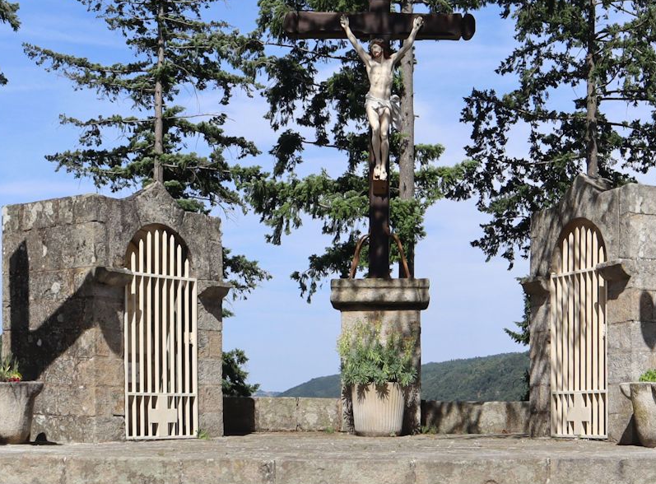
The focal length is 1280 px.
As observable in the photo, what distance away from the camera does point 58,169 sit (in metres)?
25.3

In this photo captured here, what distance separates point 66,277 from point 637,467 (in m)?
5.39

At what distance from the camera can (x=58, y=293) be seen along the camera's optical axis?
10858 mm

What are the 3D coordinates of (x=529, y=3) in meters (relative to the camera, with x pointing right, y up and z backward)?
(3.68, 4.34, -22.93)

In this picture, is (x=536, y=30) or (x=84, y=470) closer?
(x=84, y=470)

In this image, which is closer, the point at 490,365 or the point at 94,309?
the point at 94,309

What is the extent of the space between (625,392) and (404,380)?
2.75 metres

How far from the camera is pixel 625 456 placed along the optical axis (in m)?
7.44

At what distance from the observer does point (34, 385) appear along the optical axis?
9803 mm

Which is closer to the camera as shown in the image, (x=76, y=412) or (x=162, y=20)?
(x=76, y=412)

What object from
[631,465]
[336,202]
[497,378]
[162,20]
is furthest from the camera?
[497,378]

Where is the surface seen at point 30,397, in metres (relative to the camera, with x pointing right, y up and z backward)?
(-2.24, -1.16, -9.78)

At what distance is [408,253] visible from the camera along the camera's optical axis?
66.5 ft

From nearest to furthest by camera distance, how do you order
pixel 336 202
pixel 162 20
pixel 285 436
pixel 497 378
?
1. pixel 285 436
2. pixel 336 202
3. pixel 162 20
4. pixel 497 378

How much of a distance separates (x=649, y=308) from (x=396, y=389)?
250cm

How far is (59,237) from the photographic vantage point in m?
10.9

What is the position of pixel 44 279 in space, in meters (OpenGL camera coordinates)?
(-2.40, -0.31, -10.94)

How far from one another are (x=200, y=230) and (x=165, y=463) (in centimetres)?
471

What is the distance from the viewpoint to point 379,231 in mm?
12042

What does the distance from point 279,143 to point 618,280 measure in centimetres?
1288

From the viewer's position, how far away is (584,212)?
1051cm

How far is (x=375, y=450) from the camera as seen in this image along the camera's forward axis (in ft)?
29.2

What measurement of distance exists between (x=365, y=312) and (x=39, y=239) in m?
2.98
